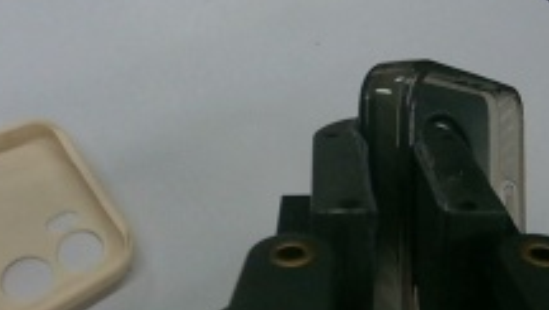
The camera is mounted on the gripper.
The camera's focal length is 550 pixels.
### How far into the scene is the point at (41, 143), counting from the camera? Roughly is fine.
Roughly 26 centimeters.

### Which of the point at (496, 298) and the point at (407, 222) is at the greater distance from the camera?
The point at (407, 222) is more distant.

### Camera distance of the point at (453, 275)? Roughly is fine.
The point at (453, 275) sits about 8 centimeters away.

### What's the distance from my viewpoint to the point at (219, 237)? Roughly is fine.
Depth: 25 centimeters.

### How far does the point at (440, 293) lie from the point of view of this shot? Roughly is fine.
About 8 centimeters from the camera.

